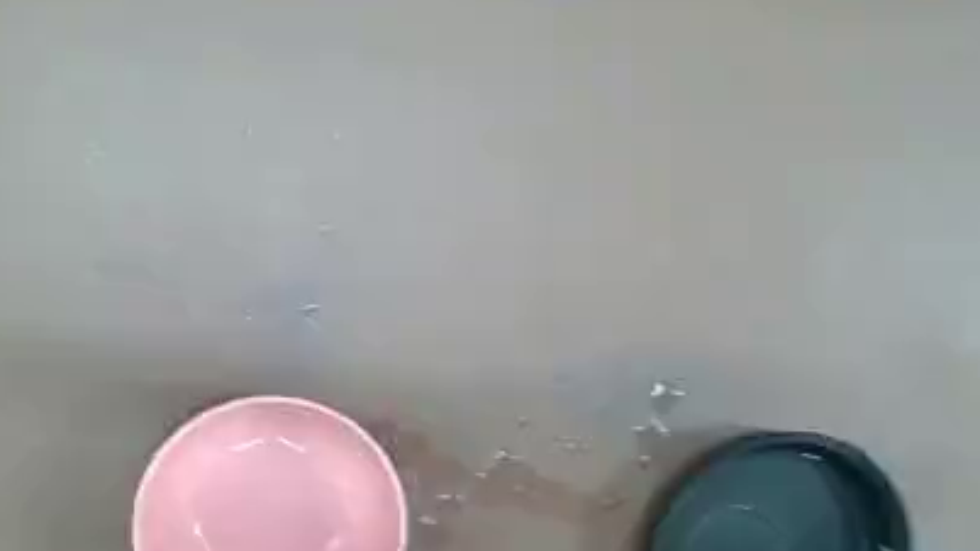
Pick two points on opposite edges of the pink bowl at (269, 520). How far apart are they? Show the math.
Physical size ≈ 13.6 cm
Edges: (132, 527), (405, 527)
Size in the image = 405 - 132 = 273 px
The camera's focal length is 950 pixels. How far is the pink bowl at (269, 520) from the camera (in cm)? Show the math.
Depth = focal length · physical size / size in the image = 950 · 13.6 / 273 = 47.3 cm
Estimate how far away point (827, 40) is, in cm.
51.1
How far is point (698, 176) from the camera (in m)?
0.52
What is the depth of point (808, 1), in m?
0.51
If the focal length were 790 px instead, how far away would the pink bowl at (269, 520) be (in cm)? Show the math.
Depth = focal length · physical size / size in the image = 790 · 13.6 / 273 = 39.4 cm
